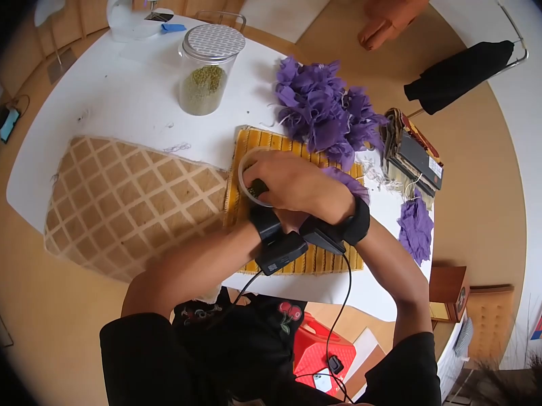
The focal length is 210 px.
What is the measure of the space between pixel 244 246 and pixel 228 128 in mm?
213

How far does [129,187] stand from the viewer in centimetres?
26.9

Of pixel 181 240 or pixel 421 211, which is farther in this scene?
pixel 421 211

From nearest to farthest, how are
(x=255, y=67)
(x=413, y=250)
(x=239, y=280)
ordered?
(x=239, y=280)
(x=255, y=67)
(x=413, y=250)

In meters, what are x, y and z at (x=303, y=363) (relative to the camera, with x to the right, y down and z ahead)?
(0.103, 0.572, 0.570)

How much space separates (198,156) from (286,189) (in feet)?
0.566

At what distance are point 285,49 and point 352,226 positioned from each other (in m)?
1.792

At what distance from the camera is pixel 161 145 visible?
30.3cm

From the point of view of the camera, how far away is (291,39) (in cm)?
138.1

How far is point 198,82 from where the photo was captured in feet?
0.959

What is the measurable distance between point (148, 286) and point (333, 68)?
592 mm

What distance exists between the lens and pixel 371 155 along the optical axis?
0.484m

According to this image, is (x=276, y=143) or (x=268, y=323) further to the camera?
(x=268, y=323)

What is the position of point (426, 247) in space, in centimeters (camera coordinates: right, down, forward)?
(49.8, 14.8, 51.9)

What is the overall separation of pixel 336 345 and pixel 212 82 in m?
0.891

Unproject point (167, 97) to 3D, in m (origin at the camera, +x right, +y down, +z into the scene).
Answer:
(-0.189, -0.188, 0.306)

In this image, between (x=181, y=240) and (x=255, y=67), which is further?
(x=255, y=67)

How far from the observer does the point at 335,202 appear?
225mm

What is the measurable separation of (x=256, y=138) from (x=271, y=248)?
7.96 inches

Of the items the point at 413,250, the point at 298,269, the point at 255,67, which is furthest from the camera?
the point at 413,250

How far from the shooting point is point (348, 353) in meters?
0.632

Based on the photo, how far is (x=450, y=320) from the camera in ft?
3.420

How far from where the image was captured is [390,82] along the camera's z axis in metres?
1.111
